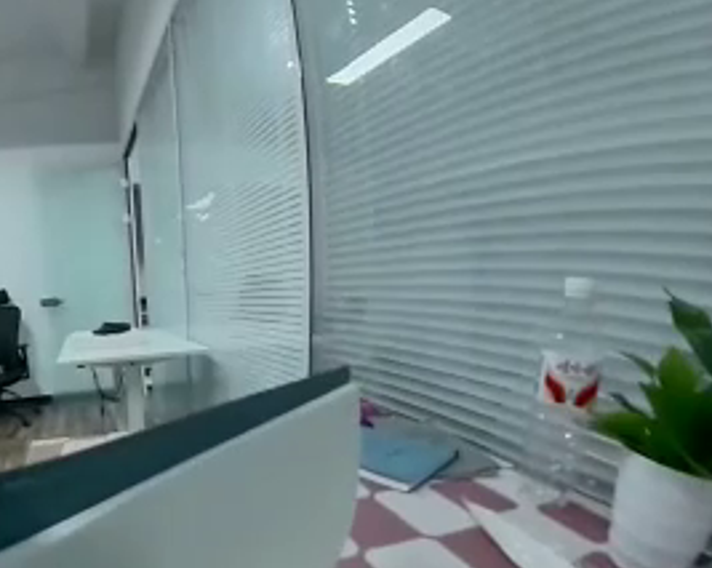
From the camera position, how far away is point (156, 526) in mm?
75

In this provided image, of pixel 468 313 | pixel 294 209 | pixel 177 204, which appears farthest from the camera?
pixel 177 204

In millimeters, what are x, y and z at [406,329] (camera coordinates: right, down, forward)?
(86, 74, 730)

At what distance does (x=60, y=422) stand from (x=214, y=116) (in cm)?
252.7

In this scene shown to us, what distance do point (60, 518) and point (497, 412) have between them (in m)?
0.592

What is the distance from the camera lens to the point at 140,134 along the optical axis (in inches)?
110.63

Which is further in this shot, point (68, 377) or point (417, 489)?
point (68, 377)

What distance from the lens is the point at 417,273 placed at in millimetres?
720

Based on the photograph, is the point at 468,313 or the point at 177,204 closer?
the point at 468,313

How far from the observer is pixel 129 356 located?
4.314 ft

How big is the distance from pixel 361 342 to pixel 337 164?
36.7cm

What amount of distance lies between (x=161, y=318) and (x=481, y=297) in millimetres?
2254

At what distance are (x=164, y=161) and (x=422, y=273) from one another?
1.978m

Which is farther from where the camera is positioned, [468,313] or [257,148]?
[257,148]

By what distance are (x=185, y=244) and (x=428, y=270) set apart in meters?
1.476

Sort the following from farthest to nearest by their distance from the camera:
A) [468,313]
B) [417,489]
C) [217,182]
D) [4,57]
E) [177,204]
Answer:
[4,57] → [177,204] → [217,182] → [468,313] → [417,489]

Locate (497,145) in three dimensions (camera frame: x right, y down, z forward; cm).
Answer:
(19.5, -18.7, 60.4)

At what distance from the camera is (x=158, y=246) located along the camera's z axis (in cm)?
234.8

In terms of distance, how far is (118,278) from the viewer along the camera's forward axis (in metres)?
3.307

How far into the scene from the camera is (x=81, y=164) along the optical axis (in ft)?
10.538

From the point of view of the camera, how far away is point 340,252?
0.891 metres

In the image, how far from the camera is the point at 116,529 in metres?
0.064

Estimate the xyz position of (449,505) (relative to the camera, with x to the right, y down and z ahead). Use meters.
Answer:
(0.109, 0.212, 0.397)
